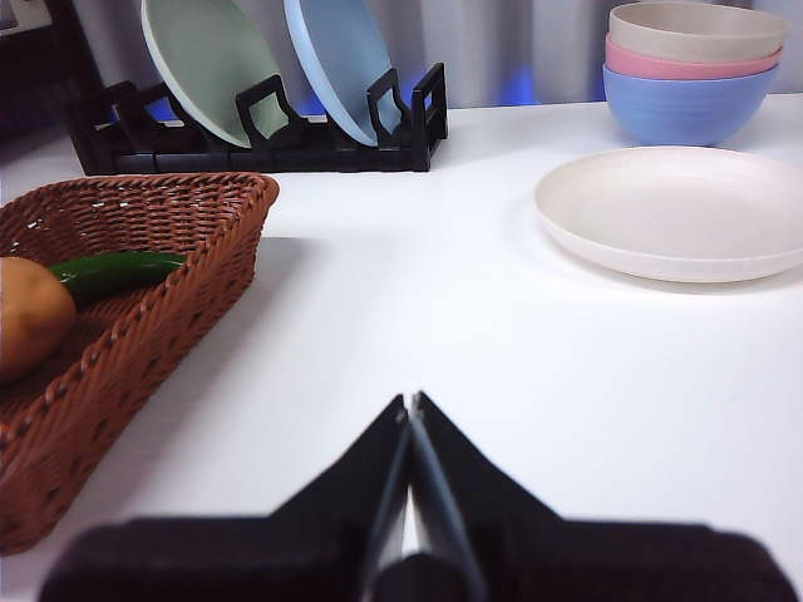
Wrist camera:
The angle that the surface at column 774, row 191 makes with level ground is 37 degrees.
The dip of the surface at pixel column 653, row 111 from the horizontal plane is 70 degrees.
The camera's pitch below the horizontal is 33 degrees.
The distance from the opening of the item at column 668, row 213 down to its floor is 0.023 m.
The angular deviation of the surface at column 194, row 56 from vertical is 21 degrees.
